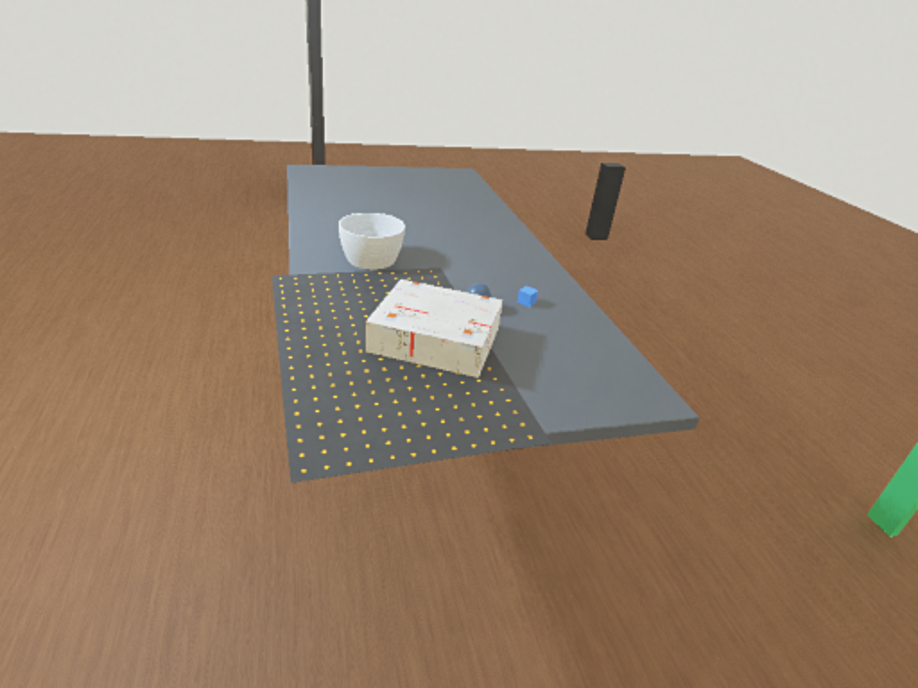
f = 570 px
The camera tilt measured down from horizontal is 32 degrees.
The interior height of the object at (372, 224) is 0.08 metres.
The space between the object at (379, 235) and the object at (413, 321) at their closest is 0.17 metres.
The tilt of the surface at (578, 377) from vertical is 90 degrees.
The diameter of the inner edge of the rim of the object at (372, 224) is 0.15 metres.
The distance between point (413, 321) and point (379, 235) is 0.48 metres.
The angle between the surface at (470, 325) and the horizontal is 0 degrees.
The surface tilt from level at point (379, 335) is 90 degrees.
